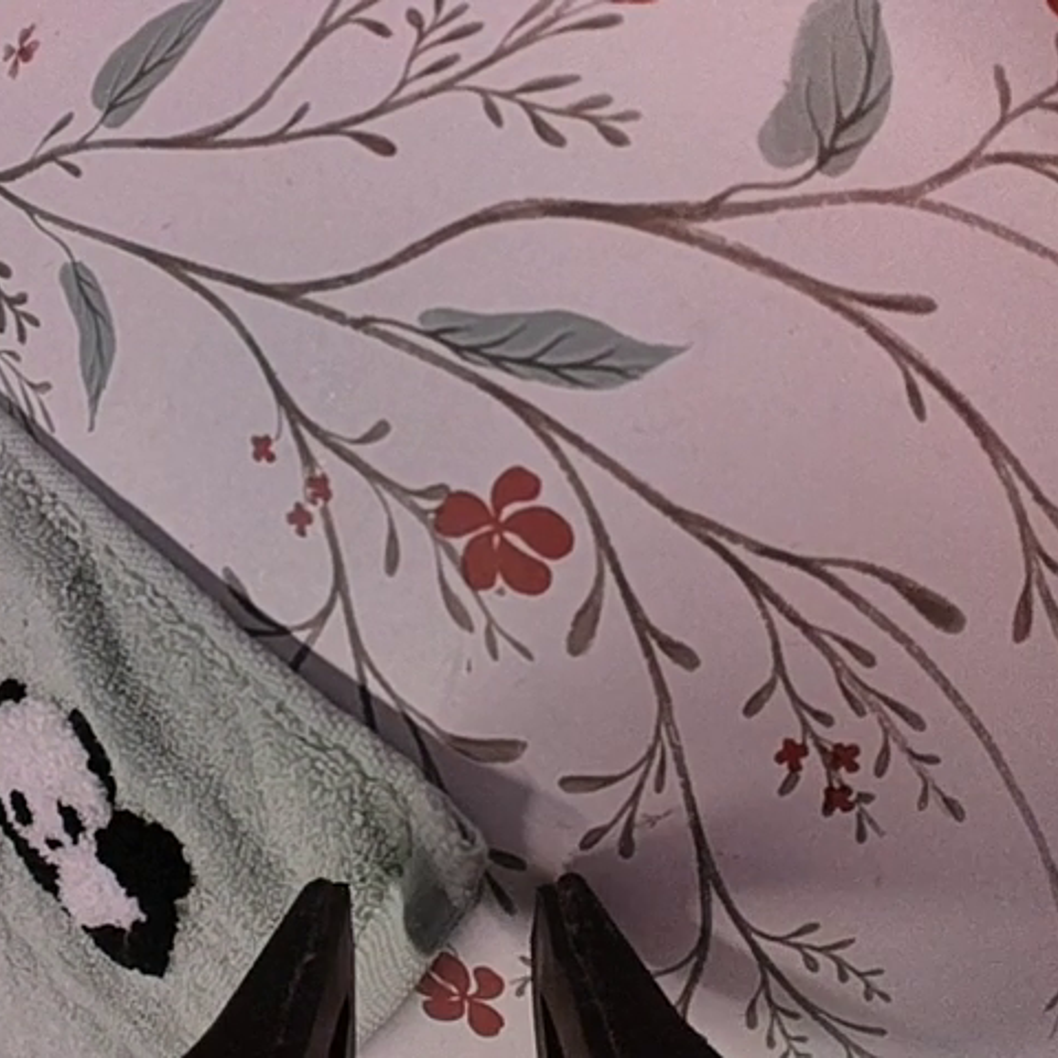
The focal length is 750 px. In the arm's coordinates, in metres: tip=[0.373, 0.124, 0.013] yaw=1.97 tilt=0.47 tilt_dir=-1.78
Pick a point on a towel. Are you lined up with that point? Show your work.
Towel: pixel (69, 792)
Going straight down, the gripper lands at: (455, 889)
Offset right in the picture ≈ -0.084 m
Offset up in the picture ≈ -0.006 m (as if seen from straight overhead; perspective puts the point's pixel above the landing spot)
Picture right, in the arm's axes = (cos(yaw), sin(yaw)) = (cos(1.97), sin(1.97)) = (-0.389, 0.921)
Picture up, in the arm's axes = (-sin(yaw), cos(yaw)) = (-0.921, -0.389)
Move = offset right × picture right + offset up × picture up = -0.084 × (-0.389, 0.921) + (-0.006) × (-0.921, -0.389) = (0.038, -0.075) m
Target = tip + move = (0.373, 0.124) + (0.038, -0.075) = (0.411, 0.049) m
Length of the move = √(0.038² + (-0.075)²) = 0.084 m
Lined up (within 0.02 m)? 0.084 ≥ 0.02, so no
